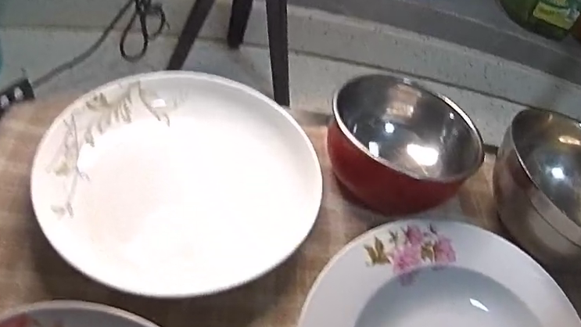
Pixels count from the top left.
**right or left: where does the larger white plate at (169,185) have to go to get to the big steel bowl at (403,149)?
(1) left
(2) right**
2

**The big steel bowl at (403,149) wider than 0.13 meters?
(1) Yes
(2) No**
2

